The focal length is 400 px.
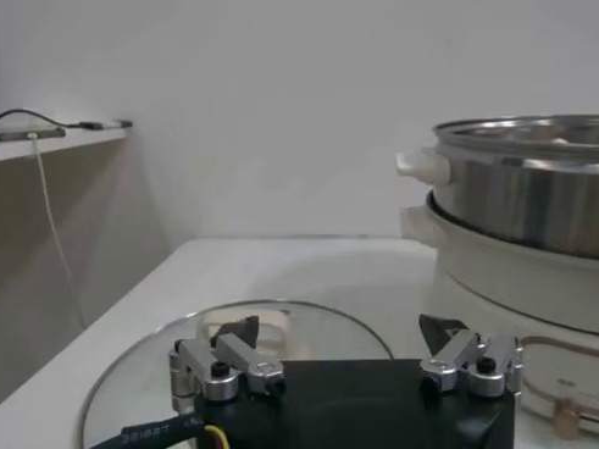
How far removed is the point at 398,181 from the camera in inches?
27.16

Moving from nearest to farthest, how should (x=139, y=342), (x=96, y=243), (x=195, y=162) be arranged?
(x=139, y=342) < (x=195, y=162) < (x=96, y=243)

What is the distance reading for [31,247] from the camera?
32.79 inches

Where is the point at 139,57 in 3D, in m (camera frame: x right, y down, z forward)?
(-0.270, -0.282, 0.693)

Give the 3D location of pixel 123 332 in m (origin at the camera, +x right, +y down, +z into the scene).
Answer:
(-0.206, 0.127, 0.478)

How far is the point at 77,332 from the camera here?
881mm

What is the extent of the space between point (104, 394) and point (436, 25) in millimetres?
648

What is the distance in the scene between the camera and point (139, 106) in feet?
2.355

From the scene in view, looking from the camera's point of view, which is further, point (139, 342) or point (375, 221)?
point (375, 221)

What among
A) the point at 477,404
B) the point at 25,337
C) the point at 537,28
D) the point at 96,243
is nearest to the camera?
the point at 477,404

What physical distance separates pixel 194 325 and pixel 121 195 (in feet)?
1.328

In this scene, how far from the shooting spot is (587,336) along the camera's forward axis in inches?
10.50

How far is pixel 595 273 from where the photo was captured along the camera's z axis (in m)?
0.250

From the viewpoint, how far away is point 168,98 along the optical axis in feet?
2.315

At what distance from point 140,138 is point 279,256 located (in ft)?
1.098

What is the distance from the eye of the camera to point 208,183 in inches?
29.27

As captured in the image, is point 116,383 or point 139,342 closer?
point 116,383

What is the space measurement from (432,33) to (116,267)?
2.374 feet

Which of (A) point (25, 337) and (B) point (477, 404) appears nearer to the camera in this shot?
(B) point (477, 404)

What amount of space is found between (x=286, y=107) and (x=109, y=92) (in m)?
0.315

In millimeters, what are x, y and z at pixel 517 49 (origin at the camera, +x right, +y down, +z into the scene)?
(336, -269, 598)

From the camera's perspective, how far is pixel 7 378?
0.956 meters

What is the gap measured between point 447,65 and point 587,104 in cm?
23.0
